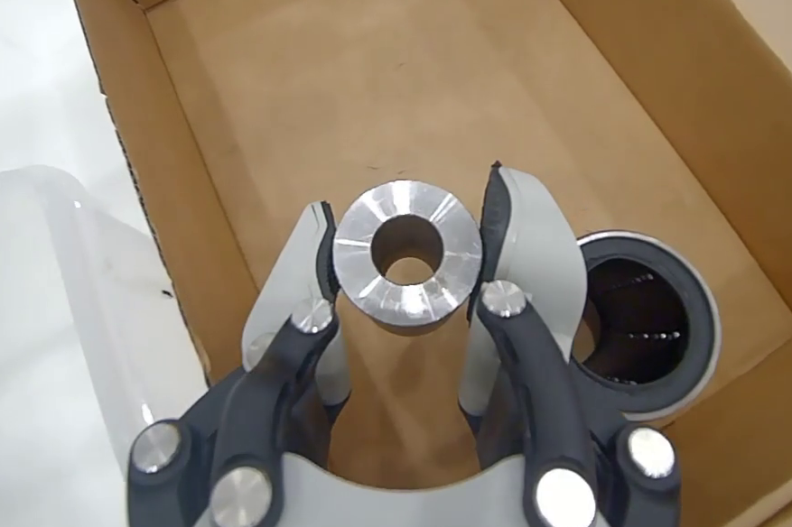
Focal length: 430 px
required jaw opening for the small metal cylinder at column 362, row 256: 0.04 m
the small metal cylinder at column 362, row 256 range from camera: 0.11 m
